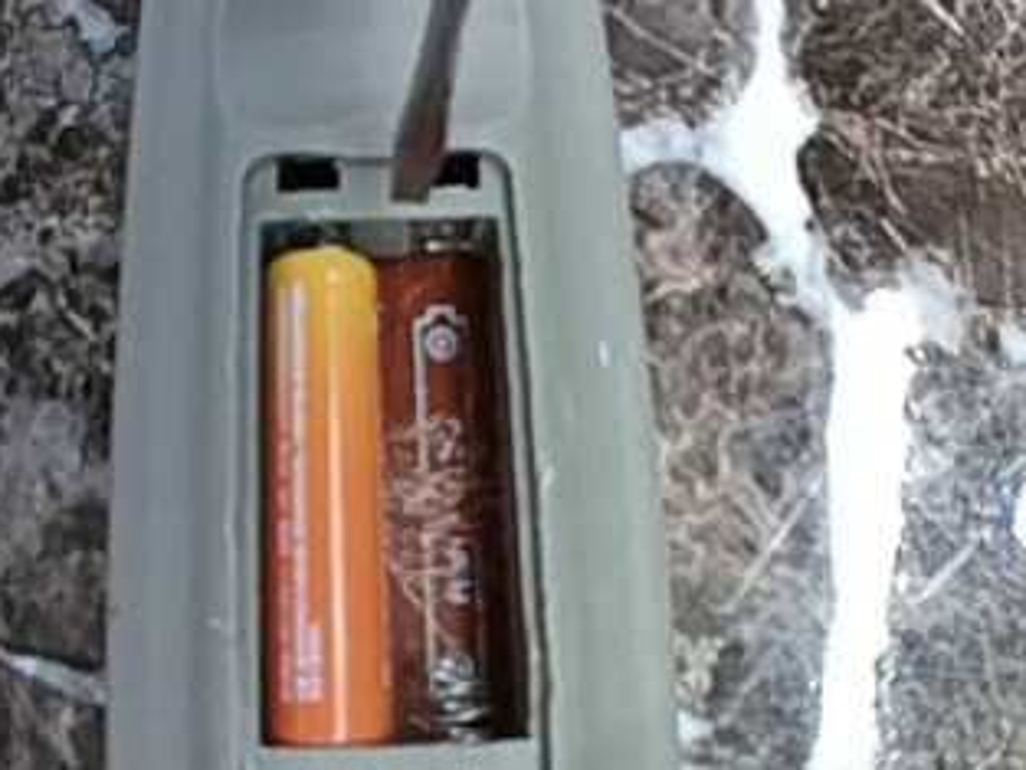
### i need the depth for the dark battery located at x=444, y=391
A. 10 cm
B. 6 cm
C. 3 cm
A

### Give me the longest visible dimension of the orange battery located at x=326, y=588.
A. 4 cm
B. 6 cm
C. 3 cm
A

